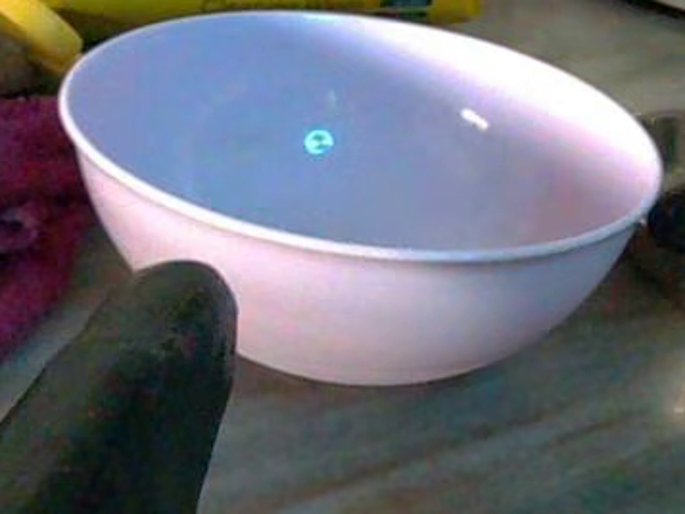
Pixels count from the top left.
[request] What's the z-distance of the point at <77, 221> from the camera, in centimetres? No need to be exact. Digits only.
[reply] 22
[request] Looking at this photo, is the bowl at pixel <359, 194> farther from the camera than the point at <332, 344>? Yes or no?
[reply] yes
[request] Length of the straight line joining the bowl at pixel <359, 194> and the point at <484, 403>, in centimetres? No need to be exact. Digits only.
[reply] 8
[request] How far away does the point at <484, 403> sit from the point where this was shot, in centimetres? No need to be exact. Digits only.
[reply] 19
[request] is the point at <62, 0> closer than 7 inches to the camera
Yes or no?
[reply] no
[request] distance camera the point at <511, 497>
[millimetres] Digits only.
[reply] 167
